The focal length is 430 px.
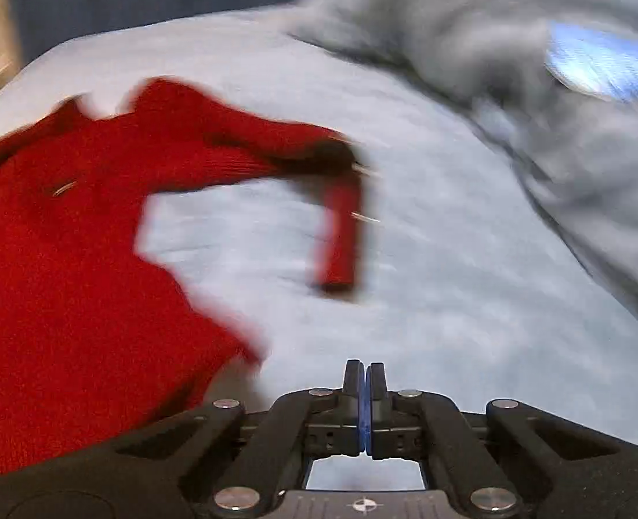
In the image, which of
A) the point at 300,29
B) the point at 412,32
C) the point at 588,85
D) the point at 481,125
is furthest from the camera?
the point at 300,29

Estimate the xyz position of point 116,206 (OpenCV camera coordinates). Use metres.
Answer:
(-0.209, -0.054, 0.411)

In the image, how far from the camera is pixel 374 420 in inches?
3.68

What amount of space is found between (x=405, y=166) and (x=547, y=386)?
0.294m

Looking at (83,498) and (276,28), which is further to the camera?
(276,28)

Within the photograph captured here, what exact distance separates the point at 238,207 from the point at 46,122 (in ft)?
1.226

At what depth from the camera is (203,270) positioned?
14.35 inches

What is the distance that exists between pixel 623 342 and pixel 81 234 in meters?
0.491

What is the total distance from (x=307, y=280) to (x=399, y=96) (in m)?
0.414

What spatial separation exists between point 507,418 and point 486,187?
0.404m

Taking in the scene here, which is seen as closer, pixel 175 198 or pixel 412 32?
pixel 175 198

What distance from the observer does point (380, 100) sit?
2.040 feet

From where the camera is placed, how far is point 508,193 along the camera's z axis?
43.3cm

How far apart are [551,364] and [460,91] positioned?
0.429 m

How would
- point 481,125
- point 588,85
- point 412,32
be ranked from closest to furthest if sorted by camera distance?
point 588,85
point 481,125
point 412,32

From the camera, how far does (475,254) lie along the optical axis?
366 millimetres

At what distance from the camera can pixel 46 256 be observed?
1.141 ft

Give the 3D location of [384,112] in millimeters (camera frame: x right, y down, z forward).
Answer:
(89, -207, 585)

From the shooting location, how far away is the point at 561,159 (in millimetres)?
367

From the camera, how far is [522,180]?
450 mm

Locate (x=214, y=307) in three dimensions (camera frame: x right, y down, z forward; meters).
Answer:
(-0.082, 0.037, 0.334)

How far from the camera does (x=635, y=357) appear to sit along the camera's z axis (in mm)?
274

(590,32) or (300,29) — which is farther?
(300,29)
